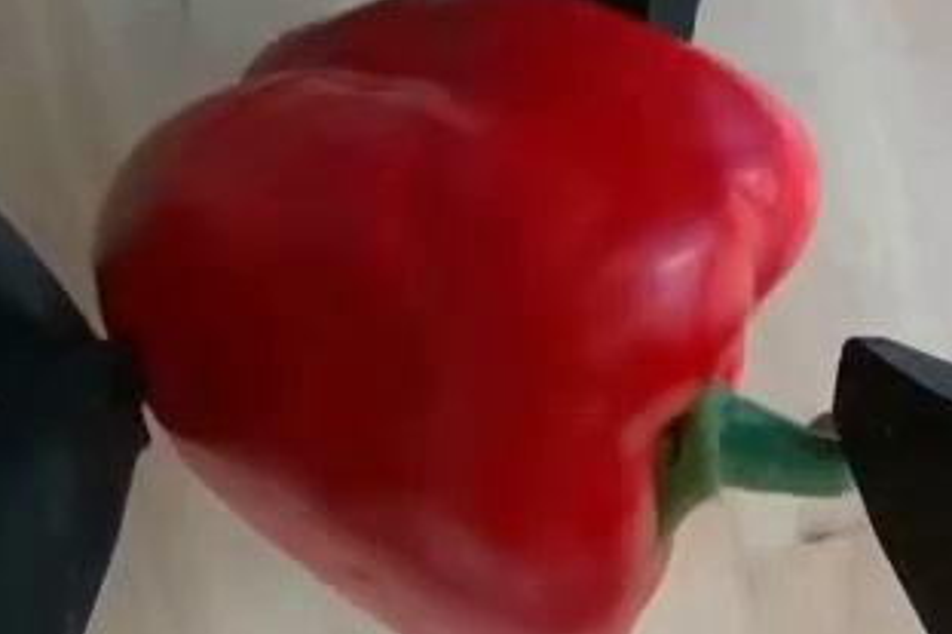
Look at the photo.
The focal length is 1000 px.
How wide is the red pepper, for grasping purposes? In mm, please. A rough figure will do. Number only.
70
How much distance lies between the green stem at (736, 445) and the red pepper at (457, 234), point to point? In mm, please. A rough figure will do. Number only.
36
Can you tell how far the green stem is from the camera? In mm, please. A rough figure will do. Number only.
98
